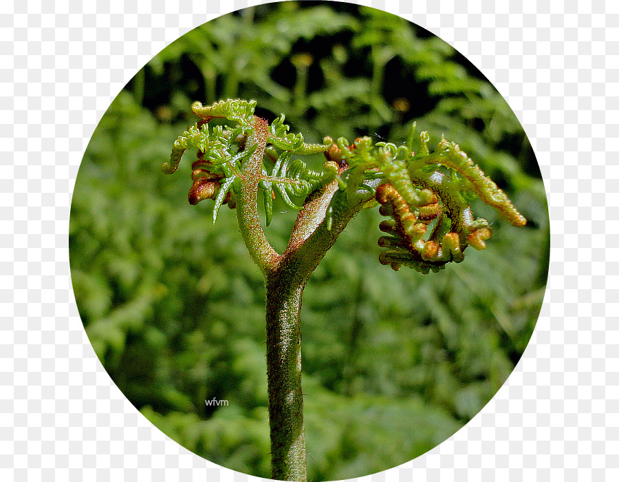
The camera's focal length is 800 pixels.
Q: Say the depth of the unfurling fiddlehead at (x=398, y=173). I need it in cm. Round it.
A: Roughly 15 centimeters
